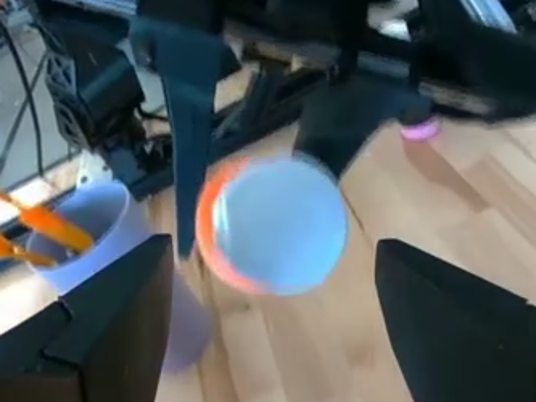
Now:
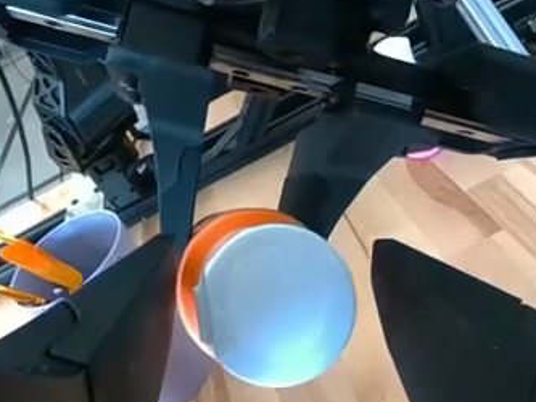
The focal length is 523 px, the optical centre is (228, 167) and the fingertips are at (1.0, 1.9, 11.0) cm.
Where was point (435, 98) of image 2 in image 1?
[429, 68]
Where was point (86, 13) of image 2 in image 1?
out of view
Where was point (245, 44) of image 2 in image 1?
[254, 17]
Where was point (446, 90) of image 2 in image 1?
[439, 61]
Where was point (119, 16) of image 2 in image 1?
out of view
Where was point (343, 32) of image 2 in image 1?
[343, 6]
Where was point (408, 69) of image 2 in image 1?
[404, 43]
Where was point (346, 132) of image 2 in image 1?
[349, 99]
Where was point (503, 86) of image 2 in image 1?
[489, 56]
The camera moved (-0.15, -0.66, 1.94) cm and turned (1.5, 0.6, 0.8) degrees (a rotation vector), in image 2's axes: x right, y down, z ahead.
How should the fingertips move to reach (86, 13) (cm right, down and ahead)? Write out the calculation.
In image 1: out of view, so can't triangulate
Depth by eye ≈ 15.0 cm
Right of the camera = (x - centre x) × depth / focal length = (86 - 228) × 15.0 / 523 = -4.1 cm
Down from the camera = (y - centre y) × depth / focal length = (13 - 167) × 15.0 / 523 = -4.4 cm
Offset = (right, down, depth) - fingertips = (-4.1, -4.4, 15.0) - (1.0, 1.9, 11.0) = (-5.1, -6.3, 4.0) cm
Between the fingers? no
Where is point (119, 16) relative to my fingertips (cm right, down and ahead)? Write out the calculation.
In image 1: out of view, so can't triangulate
Depth by eye ≈ 15.0 cm
Right of the camera = (x - centre x) × depth / focal length = (119 - 228) × 15.0 / 523 = -3.1 cm
Down from the camera = (y - centre y) × depth / focal length = (16 - 167) × 15.0 / 523 = -4.3 cm
Offset = (right, down, depth) - fingertips = (-3.1, -4.3, 15.0) - (1.0, 1.9, 11.0) = (-4.1, -6.2, 4.0) cm
Between the fingers? no
